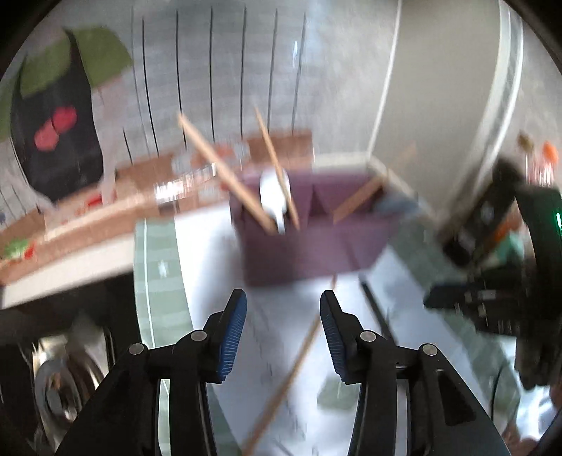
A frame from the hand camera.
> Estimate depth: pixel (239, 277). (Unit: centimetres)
26.0 centimetres
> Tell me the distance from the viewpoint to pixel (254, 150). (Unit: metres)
0.304 metres
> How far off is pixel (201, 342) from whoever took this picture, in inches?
2.7 inches
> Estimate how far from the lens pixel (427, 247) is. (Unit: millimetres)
297 millimetres
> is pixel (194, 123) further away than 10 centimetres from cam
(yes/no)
Yes
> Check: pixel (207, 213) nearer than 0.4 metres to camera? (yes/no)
Yes
